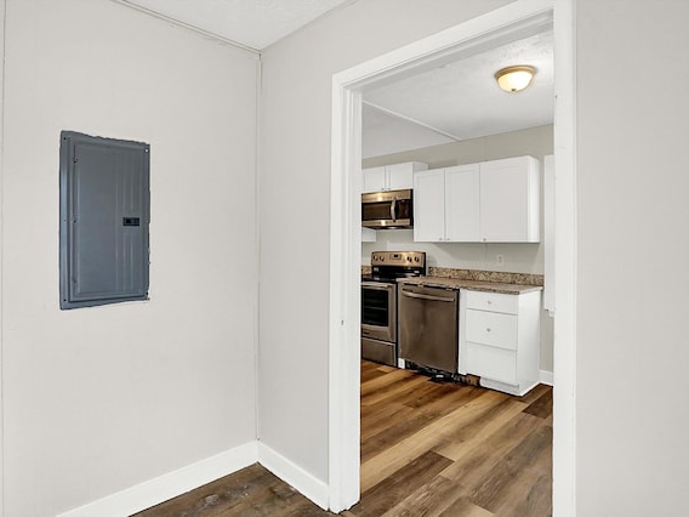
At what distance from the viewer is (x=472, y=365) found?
399 centimetres

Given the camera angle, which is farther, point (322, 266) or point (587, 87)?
point (322, 266)

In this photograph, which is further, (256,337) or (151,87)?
(256,337)

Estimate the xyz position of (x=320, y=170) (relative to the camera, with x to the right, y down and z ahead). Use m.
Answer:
(-0.13, -0.46, 2.15)

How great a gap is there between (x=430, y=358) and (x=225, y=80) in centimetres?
320

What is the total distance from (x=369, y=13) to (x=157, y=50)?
1.10 m

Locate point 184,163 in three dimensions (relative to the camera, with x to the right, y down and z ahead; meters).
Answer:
(-0.87, -0.52, 2.20)

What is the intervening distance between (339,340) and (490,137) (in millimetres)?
3334

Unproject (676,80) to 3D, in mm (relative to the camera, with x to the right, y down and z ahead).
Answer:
(917, -492, 1152)

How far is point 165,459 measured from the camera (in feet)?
7.04

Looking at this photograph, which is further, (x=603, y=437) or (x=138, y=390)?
(x=138, y=390)

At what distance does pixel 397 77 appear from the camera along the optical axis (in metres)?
1.89

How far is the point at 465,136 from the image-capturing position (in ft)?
14.6

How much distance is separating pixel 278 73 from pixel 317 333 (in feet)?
5.02

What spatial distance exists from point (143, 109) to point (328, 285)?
4.26 feet

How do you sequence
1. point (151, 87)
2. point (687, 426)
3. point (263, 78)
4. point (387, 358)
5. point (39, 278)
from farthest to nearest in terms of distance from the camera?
point (387, 358)
point (263, 78)
point (151, 87)
point (39, 278)
point (687, 426)

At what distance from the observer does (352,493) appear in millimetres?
2115

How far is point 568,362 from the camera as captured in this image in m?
1.33

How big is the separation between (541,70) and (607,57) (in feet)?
5.57

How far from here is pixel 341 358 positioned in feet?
6.80

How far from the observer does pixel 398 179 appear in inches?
190

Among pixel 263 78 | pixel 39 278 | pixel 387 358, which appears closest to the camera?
pixel 39 278

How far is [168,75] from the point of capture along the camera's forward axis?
2120mm
